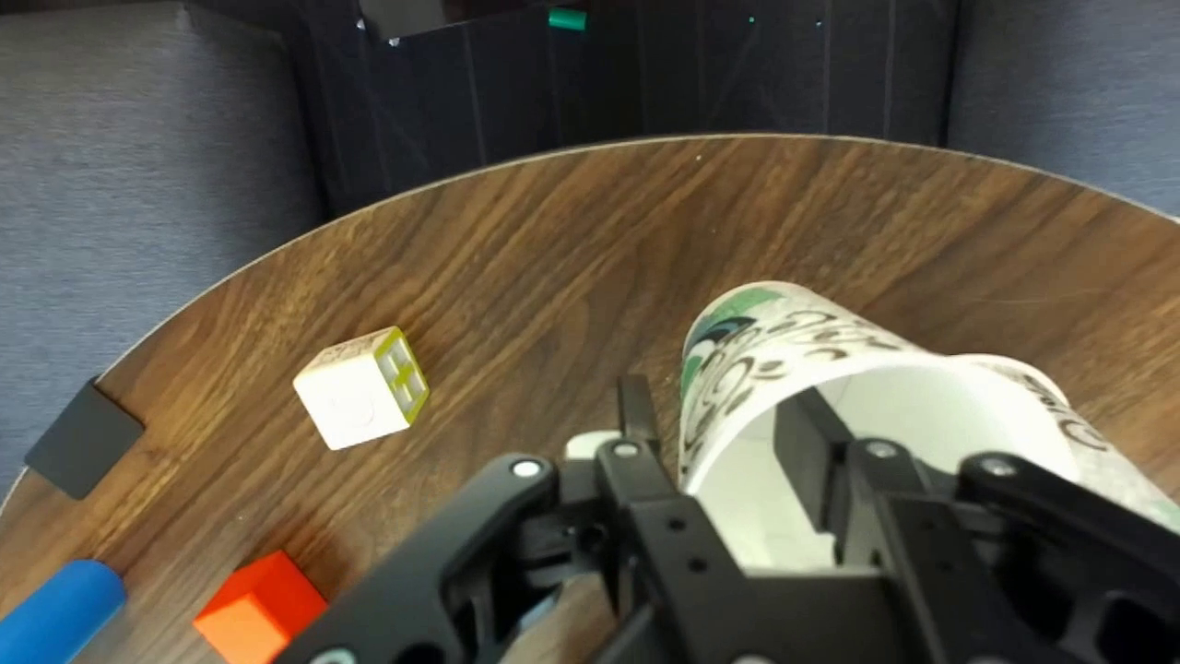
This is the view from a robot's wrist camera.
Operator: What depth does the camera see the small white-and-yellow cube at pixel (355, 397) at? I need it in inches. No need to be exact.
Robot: 9
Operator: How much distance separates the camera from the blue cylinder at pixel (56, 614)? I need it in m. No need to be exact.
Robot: 0.27
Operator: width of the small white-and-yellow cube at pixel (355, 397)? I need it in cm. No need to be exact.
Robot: 4
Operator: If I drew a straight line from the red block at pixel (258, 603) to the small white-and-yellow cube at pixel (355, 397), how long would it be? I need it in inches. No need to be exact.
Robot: 4
